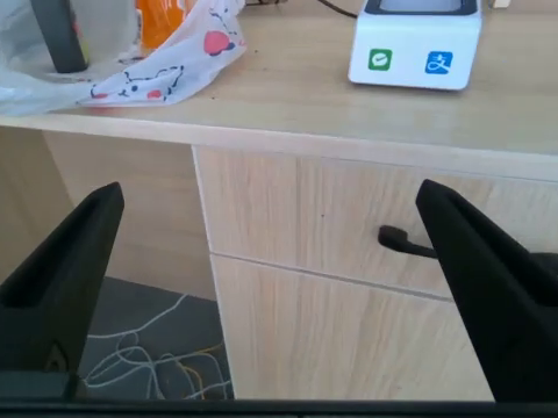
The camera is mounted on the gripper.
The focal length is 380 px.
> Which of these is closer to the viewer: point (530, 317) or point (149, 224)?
Point (530, 317).
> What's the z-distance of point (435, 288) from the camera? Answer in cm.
28.6 centimetres.
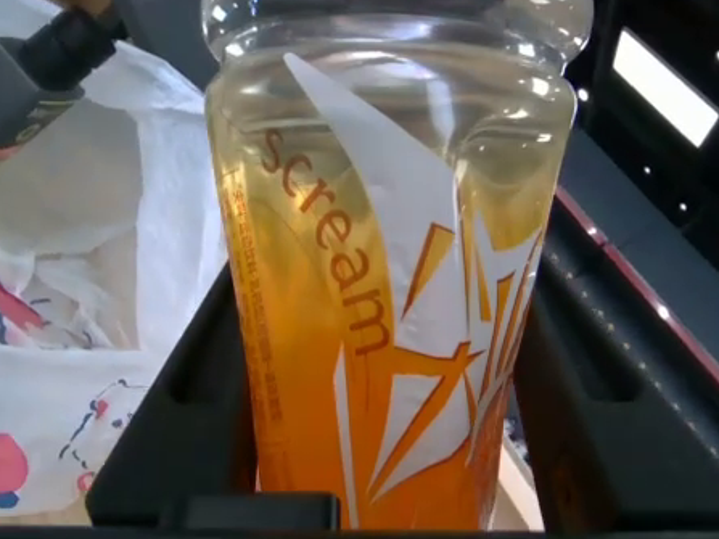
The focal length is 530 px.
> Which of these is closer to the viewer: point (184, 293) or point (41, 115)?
Point (41, 115).
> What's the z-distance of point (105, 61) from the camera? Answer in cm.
26.1 centimetres.
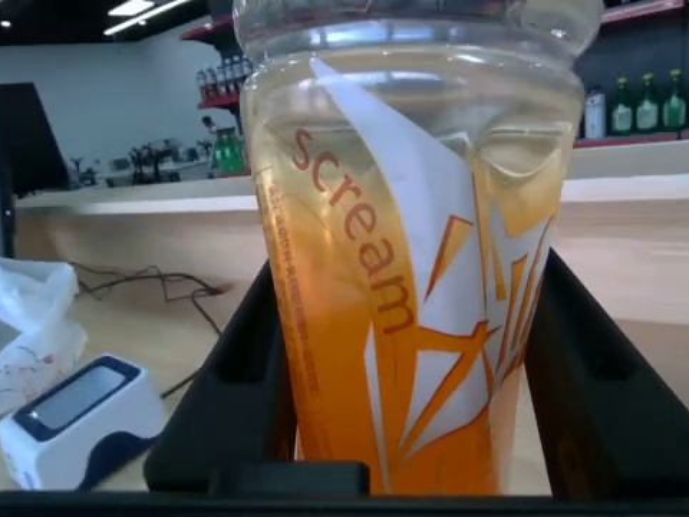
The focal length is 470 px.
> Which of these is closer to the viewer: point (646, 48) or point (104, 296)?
Point (104, 296).
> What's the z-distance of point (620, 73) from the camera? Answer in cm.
152.6 centimetres.
